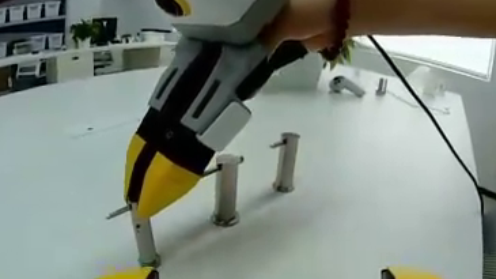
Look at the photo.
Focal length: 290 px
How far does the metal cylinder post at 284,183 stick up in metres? I'd say 0.063m.
